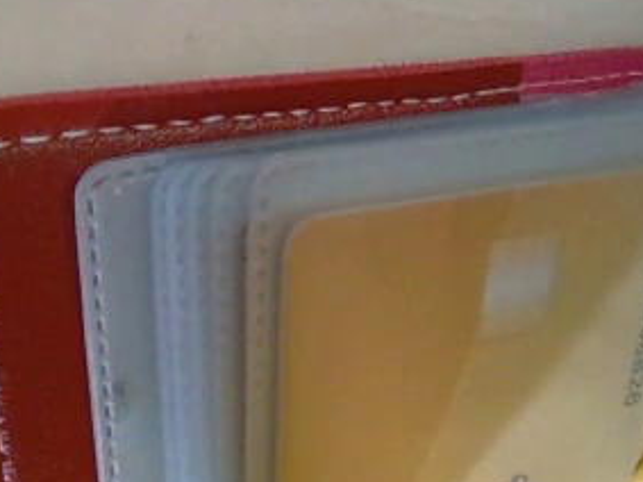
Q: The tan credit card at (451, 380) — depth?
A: 0.088 meters.
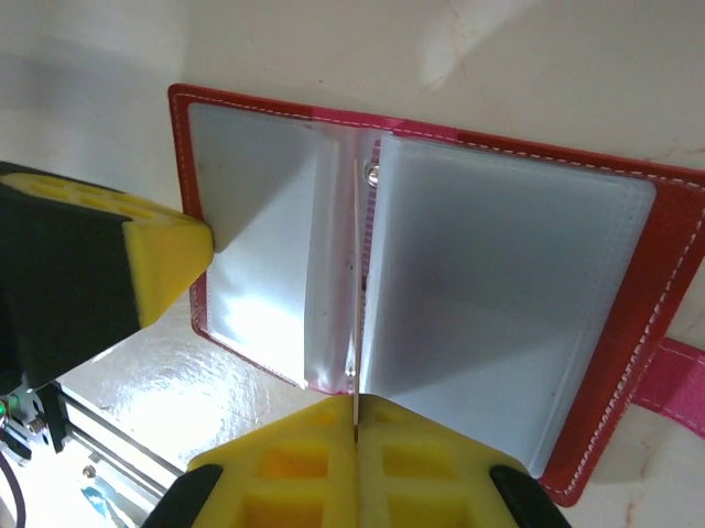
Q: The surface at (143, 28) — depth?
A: 0.145 meters.
